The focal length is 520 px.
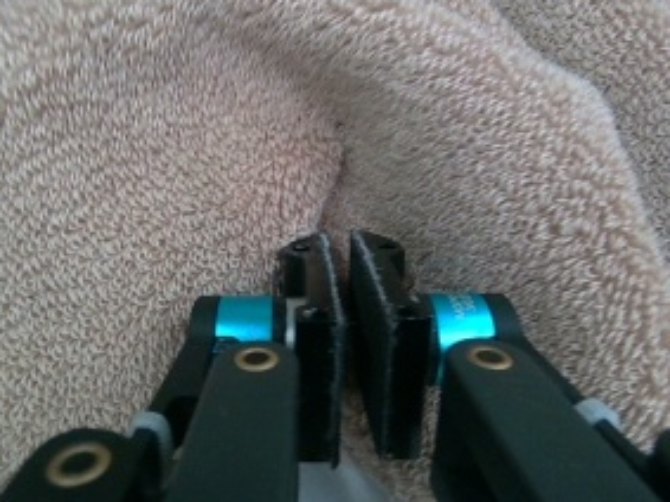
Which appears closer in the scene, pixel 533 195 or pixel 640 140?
pixel 533 195

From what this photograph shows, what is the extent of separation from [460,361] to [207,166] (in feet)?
0.228

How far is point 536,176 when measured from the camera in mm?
119

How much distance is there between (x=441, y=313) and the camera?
86 mm

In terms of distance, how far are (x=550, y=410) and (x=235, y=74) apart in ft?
0.318

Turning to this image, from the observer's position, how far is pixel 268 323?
8.5cm

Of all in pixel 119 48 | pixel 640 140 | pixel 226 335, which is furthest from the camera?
pixel 640 140

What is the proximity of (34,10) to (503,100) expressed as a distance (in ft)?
0.338

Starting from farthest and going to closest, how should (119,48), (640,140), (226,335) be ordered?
(640,140) → (119,48) → (226,335)

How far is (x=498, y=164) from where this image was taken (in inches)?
4.76

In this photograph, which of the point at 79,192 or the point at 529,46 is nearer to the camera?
the point at 79,192

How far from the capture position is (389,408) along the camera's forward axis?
0.272 feet

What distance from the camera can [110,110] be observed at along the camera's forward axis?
0.355 ft

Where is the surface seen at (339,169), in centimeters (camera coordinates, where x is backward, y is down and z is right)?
(-12.2, -1.9, 0.1)

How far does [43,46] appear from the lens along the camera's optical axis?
98mm

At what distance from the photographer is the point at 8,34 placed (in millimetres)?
96

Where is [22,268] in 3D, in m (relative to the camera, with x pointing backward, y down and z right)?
(-0.095, 0.003, -0.061)

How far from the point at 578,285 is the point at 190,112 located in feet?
0.304

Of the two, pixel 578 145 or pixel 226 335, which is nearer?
pixel 226 335

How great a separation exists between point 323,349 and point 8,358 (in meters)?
0.060

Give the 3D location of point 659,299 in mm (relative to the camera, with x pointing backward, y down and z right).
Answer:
(-112, 10, 67)

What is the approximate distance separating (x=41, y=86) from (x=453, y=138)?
0.090 metres

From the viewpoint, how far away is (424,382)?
8.3cm
